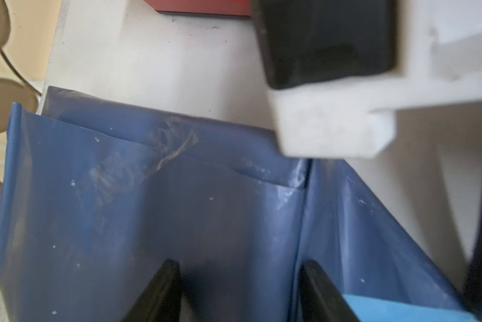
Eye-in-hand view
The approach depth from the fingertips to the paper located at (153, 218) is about 0.014 metres.
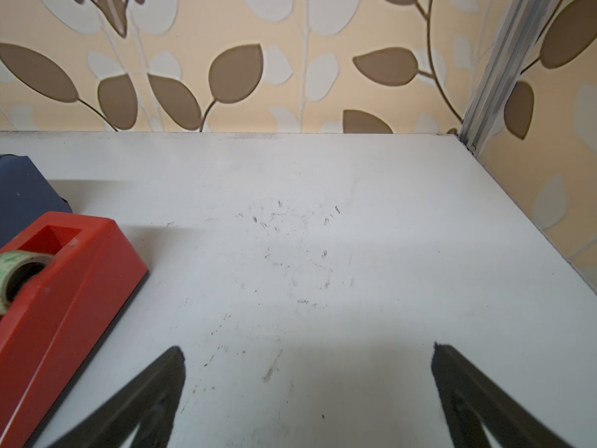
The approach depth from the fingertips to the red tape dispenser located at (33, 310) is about 0.046 metres.
